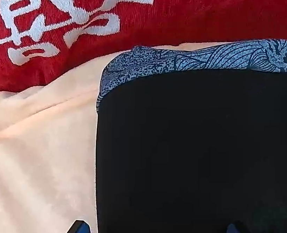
Compute the depth of the pants at <244, 179> in camera coordinates.
A) 11.6 cm
B) 7.7 cm

A) 11.6 cm

What's the z-distance of the spot at <267, 103> from the camera?
A) 28.3 cm
B) 13.6 cm

B) 13.6 cm

Figure out whether the spot at <7, 217> or the spot at <186, 135> is nearer the camera.
A) the spot at <186, 135>
B) the spot at <7, 217>

A) the spot at <186, 135>

